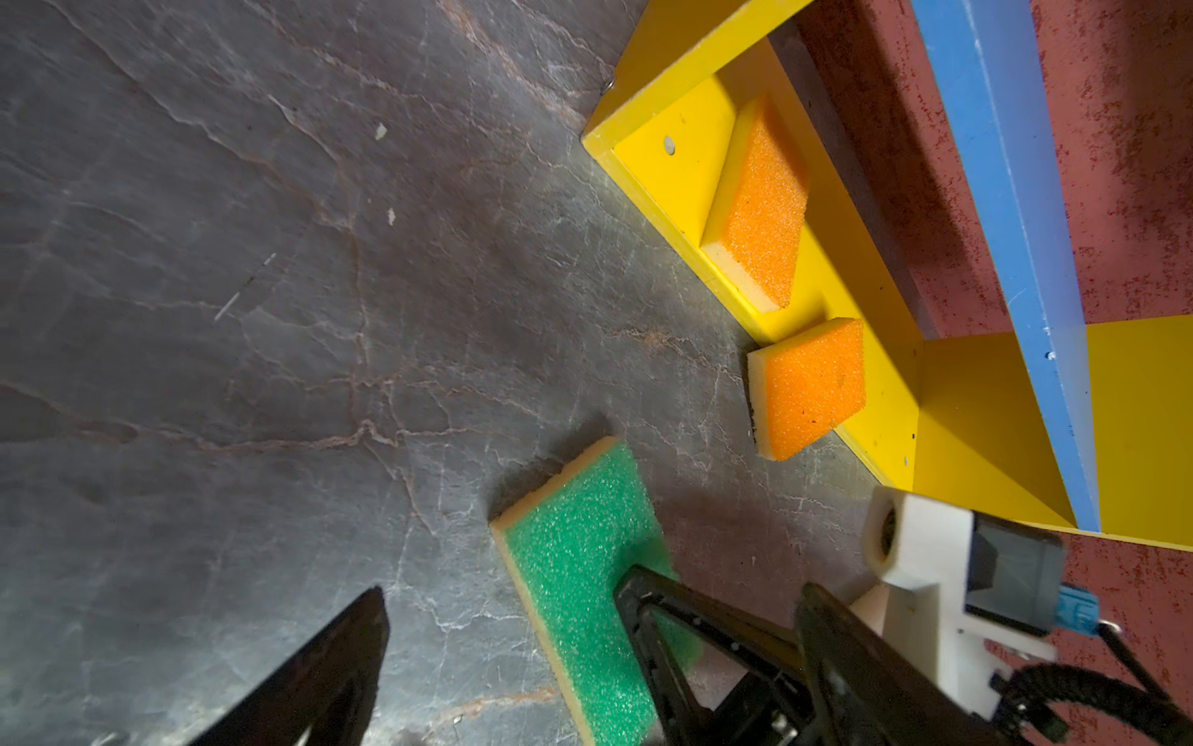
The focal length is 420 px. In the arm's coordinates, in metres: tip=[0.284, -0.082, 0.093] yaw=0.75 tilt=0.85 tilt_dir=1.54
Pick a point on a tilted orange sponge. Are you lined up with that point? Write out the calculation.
Tilted orange sponge: pixel (809, 387)
Spot straight below the gripper: (447, 533)
Offset right in the picture ≈ 0.245 m
Offset up in the picture ≈ 0.059 m
Picture right, in the arm's axes = (cos(yaw), sin(yaw)) = (cos(0.75), sin(0.75)) = (0.732, 0.682)
Picture up, in the arm's axes = (-sin(yaw), cos(yaw)) = (-0.682, 0.732)
Move = offset right × picture right + offset up × picture up = 0.245 × (0.732, 0.682) + 0.059 × (-0.682, 0.732) = (0.139, 0.210) m
Target = tip + move = (0.284, -0.082) + (0.139, 0.210) = (0.423, 0.128) m
Distance to move = √(0.139² + 0.210²) = 0.252 m
Lined up (within 0.02 m)? 0.252 ≥ 0.02, so no
